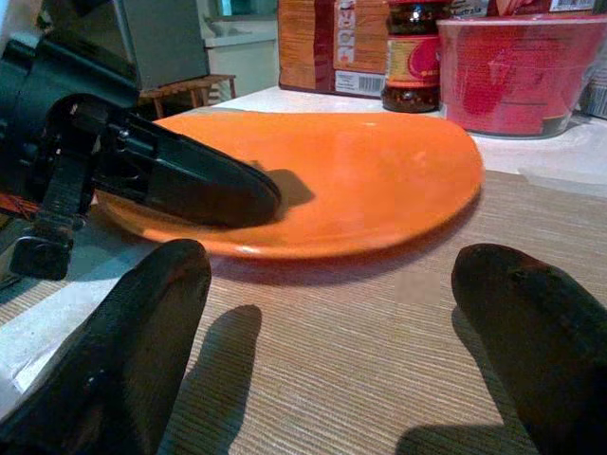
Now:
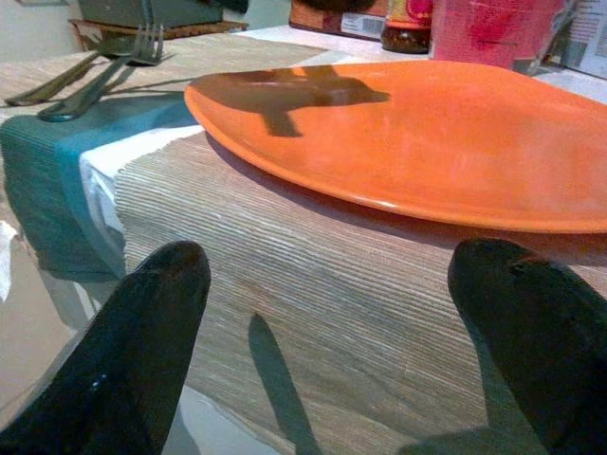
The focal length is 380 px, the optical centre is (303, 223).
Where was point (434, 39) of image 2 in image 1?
[446, 100]
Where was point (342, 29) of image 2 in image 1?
[337, 89]
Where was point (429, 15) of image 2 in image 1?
[435, 73]
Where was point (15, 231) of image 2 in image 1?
out of view
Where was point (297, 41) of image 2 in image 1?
[290, 108]
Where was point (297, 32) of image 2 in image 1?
[285, 94]
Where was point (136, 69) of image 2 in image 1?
hidden
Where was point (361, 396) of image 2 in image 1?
out of view
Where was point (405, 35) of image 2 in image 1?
[409, 95]
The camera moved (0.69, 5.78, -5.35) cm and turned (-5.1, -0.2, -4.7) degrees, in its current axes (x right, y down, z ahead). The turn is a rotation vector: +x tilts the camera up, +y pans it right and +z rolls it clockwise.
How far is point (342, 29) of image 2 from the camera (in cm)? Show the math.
In image 1: (337, 89)
Lens distortion: small
Without the rotation = (337, 89) rotated by (5.1, 0.2, 4.7) degrees = (352, 53)
Shift in y = 53 - 29 = 24 px
Pixels from centre = 53 - 223 = -170 px
Depth = (focal length * move down - pixels from centre * move ahead) / shift = (380 * 5.78 - (-170) * (-5.35)) / 24 = (2196.4 - 909.5) / 24 = 1286.9 / 24 = 53.6 cm
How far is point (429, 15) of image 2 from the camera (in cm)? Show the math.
In image 1: (435, 73)
Lens distortion: small
Without the rotation = (435, 73) rotated by (5.1, 0.2, 4.7) degrees = (455, 44)
Shift in y = 44 - 15 = 29 px
Pixels from centre = 44 - 223 = -179 px
Depth = (focal length * move down - pixels from centre * move ahead) / shift = (380 * 5.78 - (-179) * (-5.35)) / 29 = (2196.4 - 957.65) / 29 = 1238.75 / 29 = 42.7 cm
